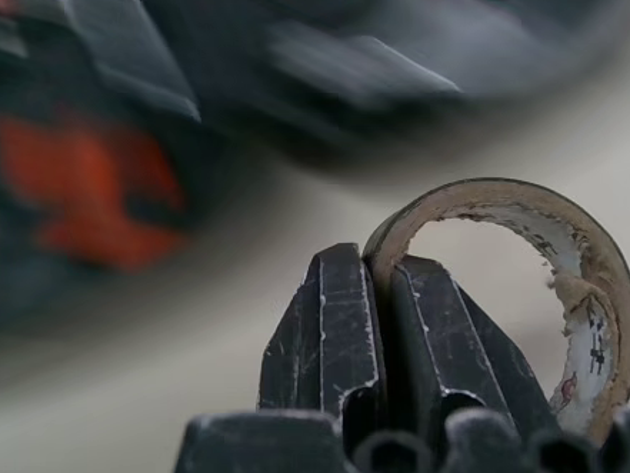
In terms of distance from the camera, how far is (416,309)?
74mm

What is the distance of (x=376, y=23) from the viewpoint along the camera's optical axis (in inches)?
7.78

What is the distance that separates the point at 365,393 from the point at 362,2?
17.4cm

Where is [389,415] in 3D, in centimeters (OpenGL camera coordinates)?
(0.9, -2.1, -6.7)

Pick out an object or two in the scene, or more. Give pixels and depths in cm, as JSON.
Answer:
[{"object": "small dark tape roll", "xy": [560, 275], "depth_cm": 11.0}]

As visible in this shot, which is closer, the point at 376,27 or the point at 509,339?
the point at 509,339

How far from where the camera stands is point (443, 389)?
0.061m

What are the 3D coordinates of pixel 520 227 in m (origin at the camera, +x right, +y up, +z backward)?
(0.041, 0.002, -0.113)

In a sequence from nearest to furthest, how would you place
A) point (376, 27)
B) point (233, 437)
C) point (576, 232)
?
point (233, 437), point (576, 232), point (376, 27)

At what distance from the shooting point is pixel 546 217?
10.5cm

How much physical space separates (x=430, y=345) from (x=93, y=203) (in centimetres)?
13.2

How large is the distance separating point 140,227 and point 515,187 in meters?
0.108

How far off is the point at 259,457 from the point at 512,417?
27 millimetres

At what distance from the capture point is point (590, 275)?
105mm

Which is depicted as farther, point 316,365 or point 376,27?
point 376,27

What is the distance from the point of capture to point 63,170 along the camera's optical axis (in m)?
0.176

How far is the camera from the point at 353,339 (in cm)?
6.9

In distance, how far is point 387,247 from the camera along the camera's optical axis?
9.2cm
